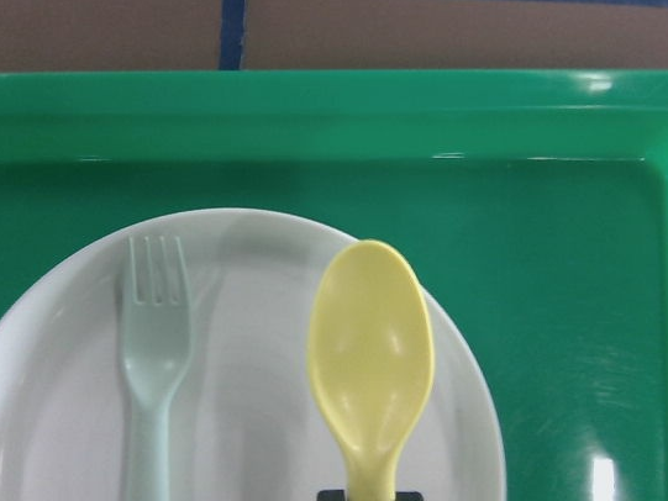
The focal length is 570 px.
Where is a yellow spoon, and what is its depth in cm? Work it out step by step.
Position in the image: (369, 335)
Edges: (309, 375), (432, 375)
Apparent size = 432 − 309 = 123 px
Real size ≈ 3.3 cm
Distance = focal length × real size ÷ apparent size = 570 × 3.3 ÷ 123 = 15.3 cm
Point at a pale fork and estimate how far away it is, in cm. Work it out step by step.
Position in the image: (154, 295)
Edges: (124, 373), (184, 373)
Apparent size = 184 − 124 = 60 px
Real size ≈ 2.0 cm
Distance = focal length × real size ÷ apparent size = 570 × 2.0 ÷ 60 = 19.0 cm
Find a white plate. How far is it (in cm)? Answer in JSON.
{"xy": [35, 431], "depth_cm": 19.0}
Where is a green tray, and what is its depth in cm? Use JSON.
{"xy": [550, 201], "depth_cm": 21.0}
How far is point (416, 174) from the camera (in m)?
0.209
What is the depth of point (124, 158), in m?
0.205
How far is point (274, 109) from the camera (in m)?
0.180
